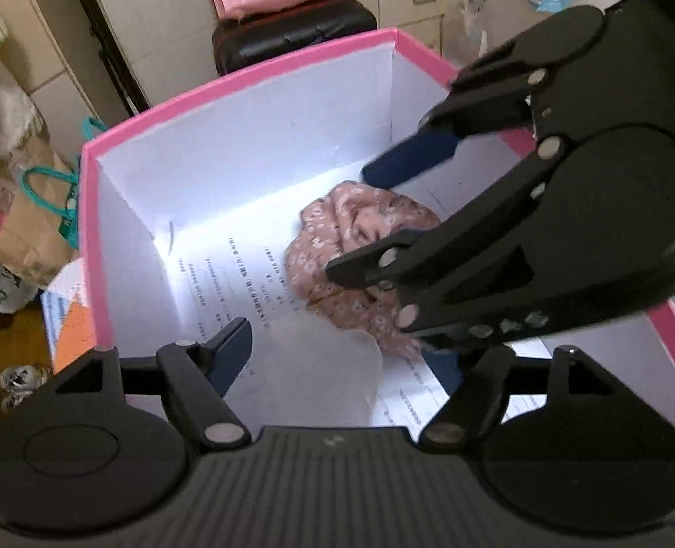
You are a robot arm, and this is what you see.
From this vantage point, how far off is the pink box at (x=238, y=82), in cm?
18.6
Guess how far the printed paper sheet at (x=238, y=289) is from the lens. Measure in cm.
24.1
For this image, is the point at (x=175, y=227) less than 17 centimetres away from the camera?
no
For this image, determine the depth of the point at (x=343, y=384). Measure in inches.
8.2
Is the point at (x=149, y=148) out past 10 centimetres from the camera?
yes
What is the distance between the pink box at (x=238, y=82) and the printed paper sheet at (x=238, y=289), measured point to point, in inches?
5.1
